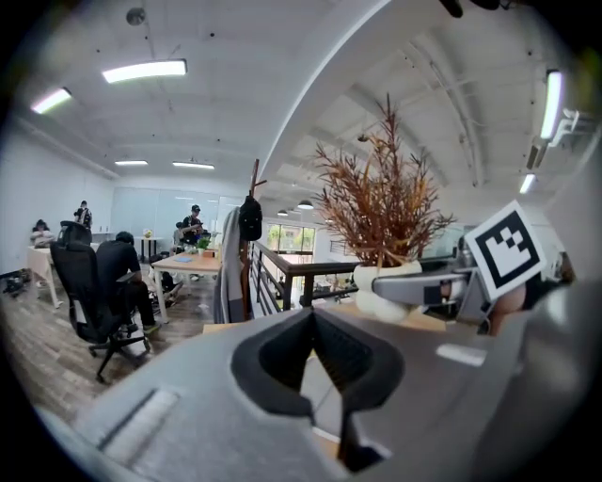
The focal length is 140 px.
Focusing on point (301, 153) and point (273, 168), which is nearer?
point (273, 168)

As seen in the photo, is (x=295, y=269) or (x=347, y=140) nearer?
(x=295, y=269)

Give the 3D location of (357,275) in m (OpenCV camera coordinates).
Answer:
(0.073, 0.053, 0.193)

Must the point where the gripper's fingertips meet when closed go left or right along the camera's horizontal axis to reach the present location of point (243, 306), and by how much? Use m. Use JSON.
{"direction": "left", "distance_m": 0.441}

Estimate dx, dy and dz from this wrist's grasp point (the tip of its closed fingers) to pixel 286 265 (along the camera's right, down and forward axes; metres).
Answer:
(-0.139, 0.116, 0.782)

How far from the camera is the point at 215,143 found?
309.5 centimetres

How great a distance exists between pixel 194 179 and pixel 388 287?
5.41m

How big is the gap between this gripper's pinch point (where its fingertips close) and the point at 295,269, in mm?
762

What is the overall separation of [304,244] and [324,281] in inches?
71.59

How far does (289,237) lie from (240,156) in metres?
3.64

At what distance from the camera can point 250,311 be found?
96.7 centimetres

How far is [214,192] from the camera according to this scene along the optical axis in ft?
13.22

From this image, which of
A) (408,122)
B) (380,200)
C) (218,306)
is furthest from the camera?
(408,122)

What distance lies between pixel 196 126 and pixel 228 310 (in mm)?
4022

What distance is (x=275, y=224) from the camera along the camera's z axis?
5.91 m

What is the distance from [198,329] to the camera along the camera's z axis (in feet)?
3.99

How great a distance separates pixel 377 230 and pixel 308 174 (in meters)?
5.05

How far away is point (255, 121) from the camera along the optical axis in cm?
245.7

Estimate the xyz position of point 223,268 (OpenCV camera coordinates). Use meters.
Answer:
(-0.525, 0.191, 0.807)

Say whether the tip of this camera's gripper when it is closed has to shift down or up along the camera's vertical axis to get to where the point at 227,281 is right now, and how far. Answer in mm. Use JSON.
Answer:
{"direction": "down", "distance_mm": 224}

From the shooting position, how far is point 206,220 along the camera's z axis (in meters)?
4.05

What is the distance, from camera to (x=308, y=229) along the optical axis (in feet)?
20.73

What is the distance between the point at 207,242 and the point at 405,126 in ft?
13.56

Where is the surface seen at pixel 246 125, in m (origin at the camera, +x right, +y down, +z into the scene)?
(-1.352, -2.545, 2.559)

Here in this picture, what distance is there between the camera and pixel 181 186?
3.51m

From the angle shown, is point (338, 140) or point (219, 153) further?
point (219, 153)

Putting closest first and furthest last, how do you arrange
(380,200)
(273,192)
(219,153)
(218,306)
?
(380,200)
(218,306)
(219,153)
(273,192)
